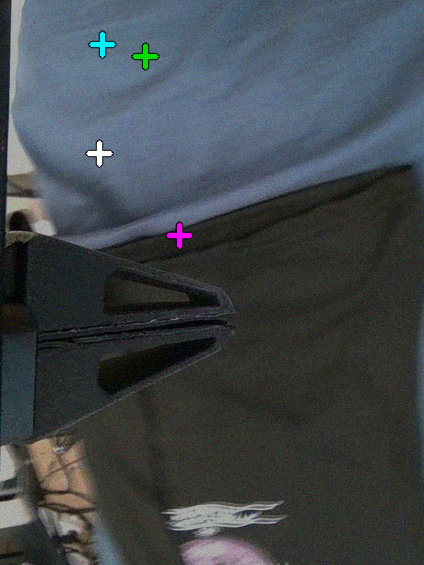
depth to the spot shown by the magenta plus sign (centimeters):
26.0
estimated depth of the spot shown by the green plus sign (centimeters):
24.1
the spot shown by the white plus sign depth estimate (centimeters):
26.0
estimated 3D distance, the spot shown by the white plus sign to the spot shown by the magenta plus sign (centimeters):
7.8
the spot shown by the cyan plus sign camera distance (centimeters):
24.3
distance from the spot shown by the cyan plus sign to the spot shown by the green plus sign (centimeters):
2.9
